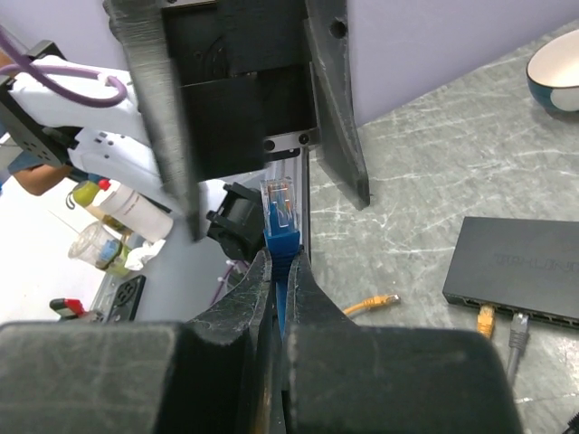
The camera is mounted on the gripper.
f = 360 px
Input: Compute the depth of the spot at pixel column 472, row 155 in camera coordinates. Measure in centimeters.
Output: Roughly 49.1 cm.
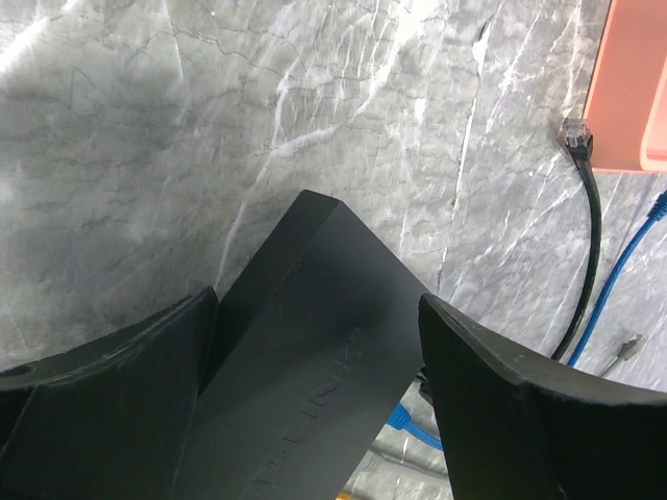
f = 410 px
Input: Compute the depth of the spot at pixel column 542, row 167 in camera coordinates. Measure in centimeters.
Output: Roughly 25.9 cm.
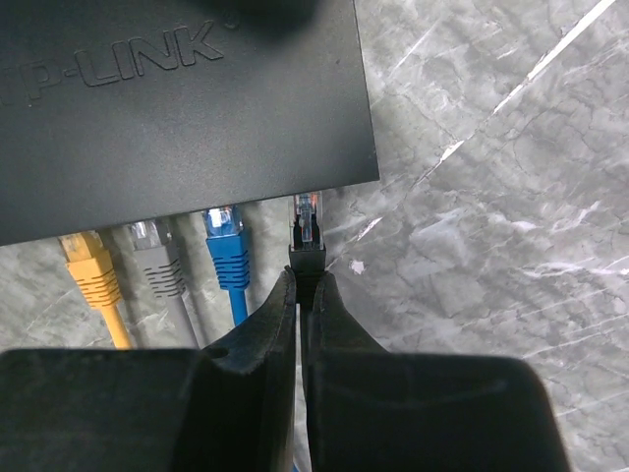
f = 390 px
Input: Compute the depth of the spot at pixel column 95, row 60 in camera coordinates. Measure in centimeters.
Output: Roughly 11.6 cm.
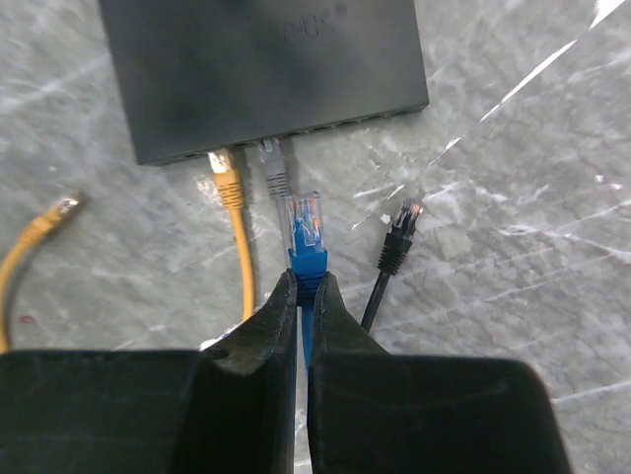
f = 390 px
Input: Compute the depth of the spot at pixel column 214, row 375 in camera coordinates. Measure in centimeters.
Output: Roughly 3.9 cm.
